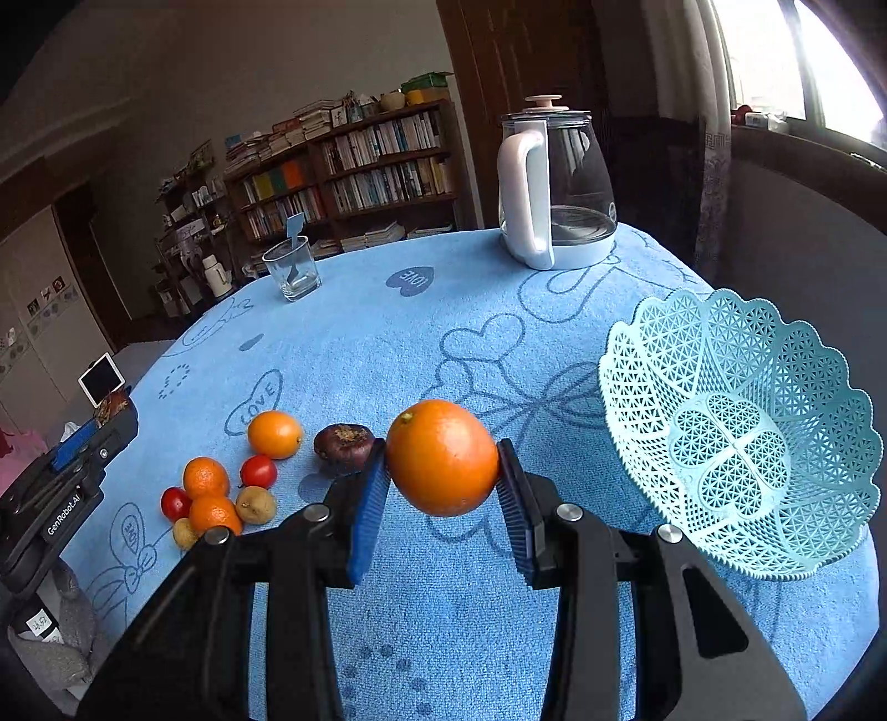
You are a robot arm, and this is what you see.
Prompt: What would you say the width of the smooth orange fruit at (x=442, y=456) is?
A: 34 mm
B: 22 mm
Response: A

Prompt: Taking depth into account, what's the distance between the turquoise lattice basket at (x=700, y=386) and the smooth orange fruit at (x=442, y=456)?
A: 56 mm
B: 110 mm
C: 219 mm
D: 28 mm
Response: C

